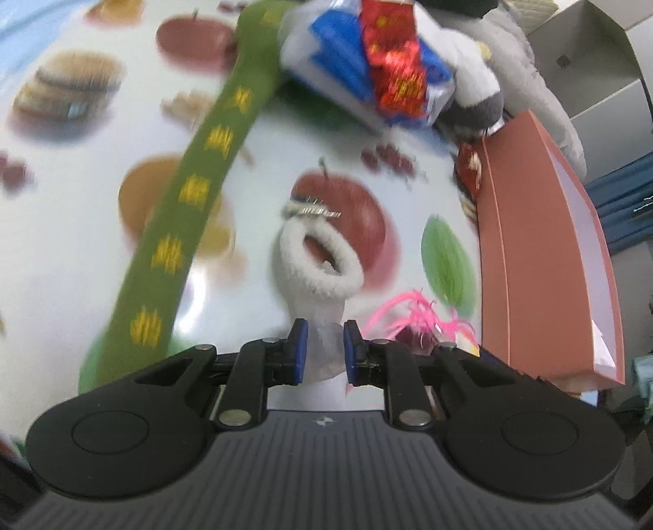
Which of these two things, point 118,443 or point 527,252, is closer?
point 118,443

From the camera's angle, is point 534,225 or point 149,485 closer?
point 149,485

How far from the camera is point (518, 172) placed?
30.6 centimetres

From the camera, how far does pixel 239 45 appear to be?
201mm

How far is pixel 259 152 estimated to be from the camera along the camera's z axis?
0.212m

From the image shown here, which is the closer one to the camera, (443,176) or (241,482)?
(241,482)

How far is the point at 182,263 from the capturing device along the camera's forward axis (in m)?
0.137

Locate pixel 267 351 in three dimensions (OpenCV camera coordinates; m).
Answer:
(-0.020, 0.033, 0.099)

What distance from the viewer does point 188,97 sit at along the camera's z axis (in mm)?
195

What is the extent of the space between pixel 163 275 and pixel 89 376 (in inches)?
2.80

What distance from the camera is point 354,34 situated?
176 millimetres

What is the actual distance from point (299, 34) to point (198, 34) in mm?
128

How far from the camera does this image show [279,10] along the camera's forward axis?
8.19 inches

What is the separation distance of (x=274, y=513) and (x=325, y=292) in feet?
0.431

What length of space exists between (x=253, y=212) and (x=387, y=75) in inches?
5.46

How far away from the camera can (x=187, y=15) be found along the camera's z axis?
21.7 cm

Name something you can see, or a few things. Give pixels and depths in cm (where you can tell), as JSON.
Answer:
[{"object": "green fabric strip", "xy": [196, 196], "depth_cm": 14.7}, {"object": "tabletop", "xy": [82, 171], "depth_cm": 13.9}, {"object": "white fuzzy ring toy", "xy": [316, 261]}]

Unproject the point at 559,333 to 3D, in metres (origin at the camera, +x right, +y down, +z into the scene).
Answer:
(0.203, 0.068, 0.202)
